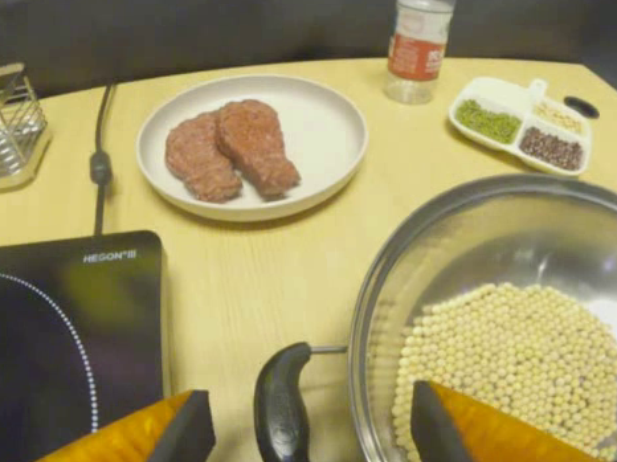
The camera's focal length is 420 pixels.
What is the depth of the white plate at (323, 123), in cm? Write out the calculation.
Physical size ≈ 21.7 cm
Opposite edges: (138, 157), (368, 138)
Size in pixels = √((368 - 138)² + (157 - 138)²) = 231 px
Distance from the camera = focal length · physical size / size in pixels = 420 · 21.7 / 231 = 39.5 cm
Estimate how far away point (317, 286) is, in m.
0.298
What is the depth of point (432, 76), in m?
0.452
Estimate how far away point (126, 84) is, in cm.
51.1
